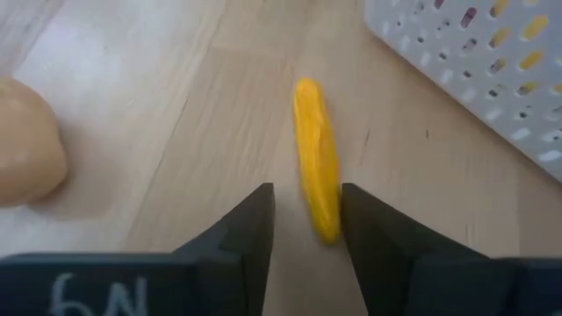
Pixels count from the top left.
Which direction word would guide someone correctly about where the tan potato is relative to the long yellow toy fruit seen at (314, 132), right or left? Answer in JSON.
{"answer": "left"}
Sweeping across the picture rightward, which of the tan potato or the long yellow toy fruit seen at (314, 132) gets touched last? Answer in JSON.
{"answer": "the long yellow toy fruit"}
